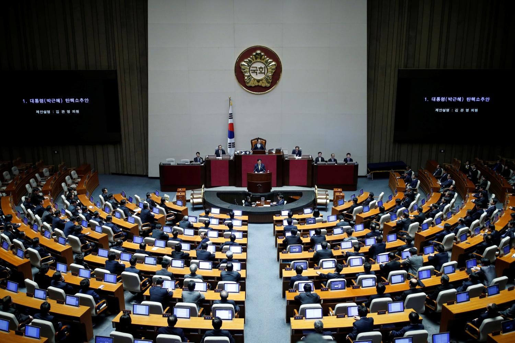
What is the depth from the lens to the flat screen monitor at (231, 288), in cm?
785.5
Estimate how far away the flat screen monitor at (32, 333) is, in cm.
622.3
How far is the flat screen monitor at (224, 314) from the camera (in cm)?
691.0
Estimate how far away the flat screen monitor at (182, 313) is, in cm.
685.2
